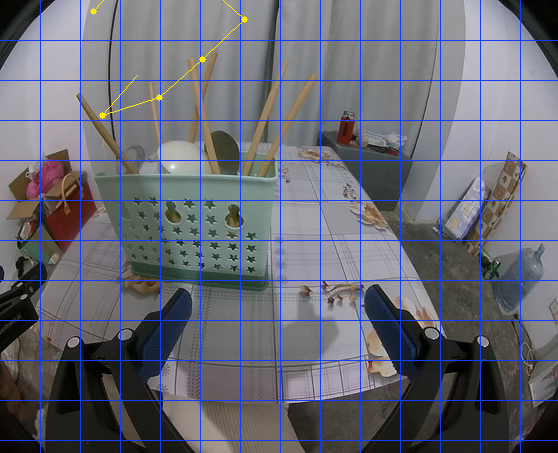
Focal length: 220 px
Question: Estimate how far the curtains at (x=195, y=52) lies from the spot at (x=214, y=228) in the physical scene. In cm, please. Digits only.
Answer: 126.9

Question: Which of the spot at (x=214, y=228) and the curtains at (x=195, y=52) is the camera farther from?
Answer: curtains at (x=195, y=52)

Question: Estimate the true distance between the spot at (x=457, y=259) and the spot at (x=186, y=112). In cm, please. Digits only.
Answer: 193.9

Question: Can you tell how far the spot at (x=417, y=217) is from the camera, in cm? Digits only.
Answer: 131.1

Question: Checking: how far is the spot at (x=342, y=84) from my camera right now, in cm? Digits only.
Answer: 113.1

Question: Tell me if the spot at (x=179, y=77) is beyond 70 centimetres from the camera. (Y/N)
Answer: Y

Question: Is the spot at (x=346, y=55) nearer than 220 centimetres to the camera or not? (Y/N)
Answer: Y

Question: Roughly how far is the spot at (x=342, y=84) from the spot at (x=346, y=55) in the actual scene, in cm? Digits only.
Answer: 22.2

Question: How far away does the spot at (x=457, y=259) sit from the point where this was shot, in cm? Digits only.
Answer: 102.5

